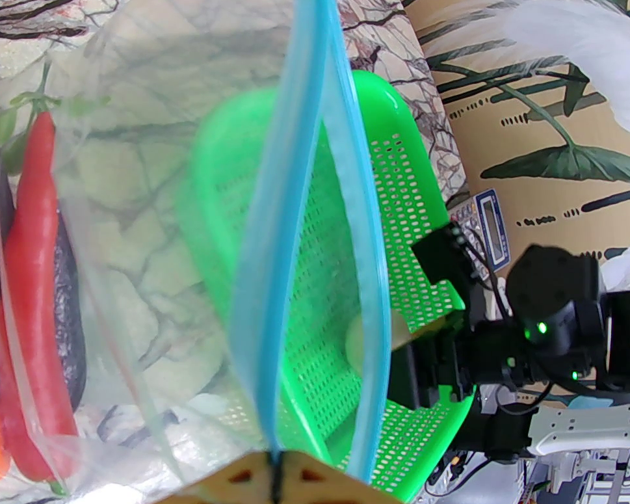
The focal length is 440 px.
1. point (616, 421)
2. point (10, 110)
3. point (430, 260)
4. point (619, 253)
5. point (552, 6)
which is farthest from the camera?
point (619, 253)

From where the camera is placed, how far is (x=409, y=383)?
1.107ft

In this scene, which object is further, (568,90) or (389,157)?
(568,90)

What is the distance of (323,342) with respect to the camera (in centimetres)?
42.2

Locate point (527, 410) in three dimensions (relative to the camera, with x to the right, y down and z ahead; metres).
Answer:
(0.299, 0.216, 0.514)

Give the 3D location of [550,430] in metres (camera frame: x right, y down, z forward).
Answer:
(0.317, 0.231, 0.469)

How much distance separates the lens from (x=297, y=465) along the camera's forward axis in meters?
0.080

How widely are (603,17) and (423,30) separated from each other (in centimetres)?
36.0

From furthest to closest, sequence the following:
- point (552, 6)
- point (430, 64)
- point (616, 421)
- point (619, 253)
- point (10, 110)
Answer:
1. point (430, 64)
2. point (619, 253)
3. point (552, 6)
4. point (616, 421)
5. point (10, 110)

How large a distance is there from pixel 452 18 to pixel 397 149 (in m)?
0.453

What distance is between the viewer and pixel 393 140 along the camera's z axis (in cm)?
41.7

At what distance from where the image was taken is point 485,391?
0.720m

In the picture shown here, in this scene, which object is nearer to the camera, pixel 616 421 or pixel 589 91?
pixel 616 421

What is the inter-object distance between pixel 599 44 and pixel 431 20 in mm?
328

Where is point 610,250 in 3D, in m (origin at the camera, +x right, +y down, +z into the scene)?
(0.549, -0.003, 0.653)

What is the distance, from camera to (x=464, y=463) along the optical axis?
63.8cm

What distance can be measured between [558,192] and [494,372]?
51.4 centimetres

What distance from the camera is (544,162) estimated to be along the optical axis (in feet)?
2.247

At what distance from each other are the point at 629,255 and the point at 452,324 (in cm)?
54.5

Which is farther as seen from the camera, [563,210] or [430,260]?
[563,210]

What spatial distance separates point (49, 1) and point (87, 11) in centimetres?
3.6

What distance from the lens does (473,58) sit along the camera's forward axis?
0.692 m

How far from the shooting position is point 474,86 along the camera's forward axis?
28.10 inches
